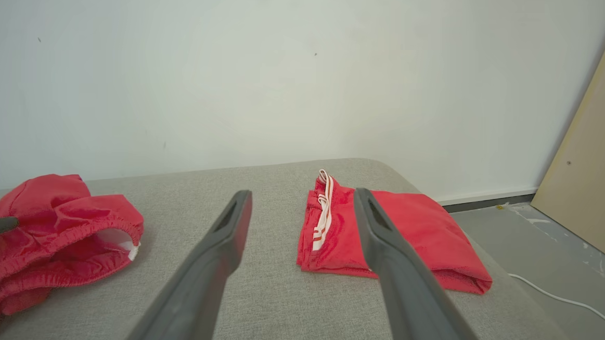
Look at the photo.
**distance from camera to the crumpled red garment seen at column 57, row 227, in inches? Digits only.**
9.4

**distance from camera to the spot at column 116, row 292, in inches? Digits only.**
9.9

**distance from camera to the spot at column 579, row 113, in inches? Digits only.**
31.4

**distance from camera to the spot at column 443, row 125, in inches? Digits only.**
29.6

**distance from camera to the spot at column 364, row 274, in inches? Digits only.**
10.8

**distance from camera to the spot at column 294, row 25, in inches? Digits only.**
22.1

